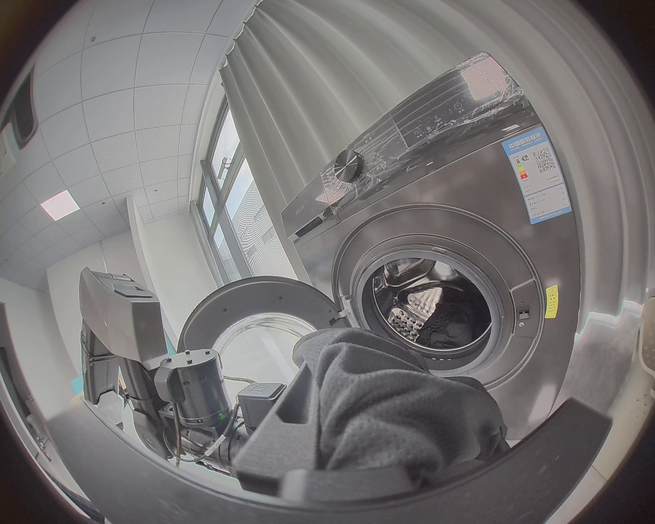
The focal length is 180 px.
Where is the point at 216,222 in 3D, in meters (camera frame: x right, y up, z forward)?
(-2.012, 0.701, 2.850)

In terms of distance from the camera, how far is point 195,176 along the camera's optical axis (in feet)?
8.231

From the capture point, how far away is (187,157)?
2.016 metres

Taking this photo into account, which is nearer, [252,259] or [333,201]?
[333,201]

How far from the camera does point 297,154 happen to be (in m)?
0.861

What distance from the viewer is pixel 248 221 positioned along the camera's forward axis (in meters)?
2.076

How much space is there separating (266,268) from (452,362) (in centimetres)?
209.4

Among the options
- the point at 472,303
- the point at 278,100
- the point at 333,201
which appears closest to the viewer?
the point at 333,201

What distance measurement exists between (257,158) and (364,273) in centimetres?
118.4

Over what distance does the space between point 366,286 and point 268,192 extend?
1039 mm

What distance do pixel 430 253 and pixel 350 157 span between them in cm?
21.4

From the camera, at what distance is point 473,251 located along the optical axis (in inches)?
8.59

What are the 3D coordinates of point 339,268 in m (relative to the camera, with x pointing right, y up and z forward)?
(0.030, -0.018, 0.431)

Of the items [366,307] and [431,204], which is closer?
[431,204]

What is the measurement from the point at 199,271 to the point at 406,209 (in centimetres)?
398.4

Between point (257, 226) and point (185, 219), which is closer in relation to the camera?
point (257, 226)

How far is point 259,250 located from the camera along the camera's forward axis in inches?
82.76

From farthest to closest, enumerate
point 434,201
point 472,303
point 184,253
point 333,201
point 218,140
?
1. point 184,253
2. point 218,140
3. point 472,303
4. point 333,201
5. point 434,201

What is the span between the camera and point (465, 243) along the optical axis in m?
0.222

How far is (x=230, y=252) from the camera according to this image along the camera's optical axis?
8.385 feet

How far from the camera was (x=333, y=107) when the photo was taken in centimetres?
67.8

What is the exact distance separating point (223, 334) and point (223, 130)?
2571 mm

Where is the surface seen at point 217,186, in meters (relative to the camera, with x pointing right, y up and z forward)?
(-1.723, 1.179, 2.360)
